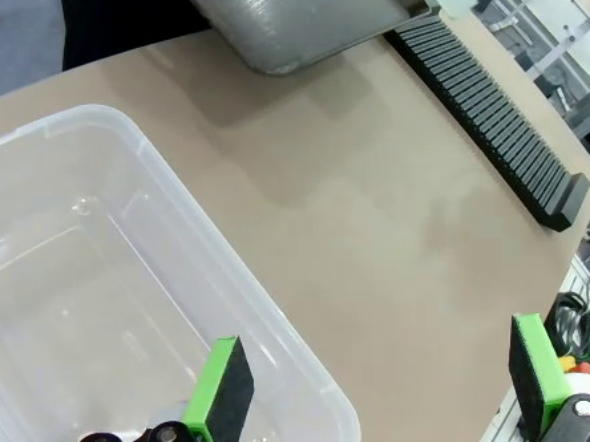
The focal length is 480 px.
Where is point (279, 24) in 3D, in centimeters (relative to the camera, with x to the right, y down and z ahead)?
(-1.9, -21.8, 50.6)

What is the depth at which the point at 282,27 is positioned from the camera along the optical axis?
0.506 meters

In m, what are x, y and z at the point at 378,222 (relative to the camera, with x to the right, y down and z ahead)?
(0.098, 0.002, 0.567)

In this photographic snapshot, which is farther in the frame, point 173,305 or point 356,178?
point 356,178

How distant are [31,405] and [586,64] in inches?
163.91

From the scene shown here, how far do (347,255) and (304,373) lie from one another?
208 mm

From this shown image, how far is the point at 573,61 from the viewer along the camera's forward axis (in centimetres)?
333.7

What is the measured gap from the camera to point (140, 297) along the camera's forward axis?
399mm

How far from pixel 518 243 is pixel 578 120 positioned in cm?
220.1

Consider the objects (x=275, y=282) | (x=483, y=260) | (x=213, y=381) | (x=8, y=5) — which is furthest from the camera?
(x=8, y=5)

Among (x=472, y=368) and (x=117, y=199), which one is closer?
(x=117, y=199)

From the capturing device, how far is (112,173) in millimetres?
385

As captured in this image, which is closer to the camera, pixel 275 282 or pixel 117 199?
pixel 117 199

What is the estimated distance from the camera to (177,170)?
47.4cm

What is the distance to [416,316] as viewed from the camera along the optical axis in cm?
52.7

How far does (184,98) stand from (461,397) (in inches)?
18.15

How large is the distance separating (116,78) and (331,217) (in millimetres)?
285

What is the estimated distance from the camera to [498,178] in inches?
28.90

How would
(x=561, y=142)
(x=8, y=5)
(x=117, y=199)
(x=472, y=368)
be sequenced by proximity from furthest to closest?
(x=8, y=5)
(x=561, y=142)
(x=472, y=368)
(x=117, y=199)

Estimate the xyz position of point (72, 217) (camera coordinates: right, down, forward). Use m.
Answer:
(-0.199, -0.002, 0.401)

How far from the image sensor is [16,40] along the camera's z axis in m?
1.478

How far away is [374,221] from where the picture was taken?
56.5 cm

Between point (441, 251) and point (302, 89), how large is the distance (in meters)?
0.277
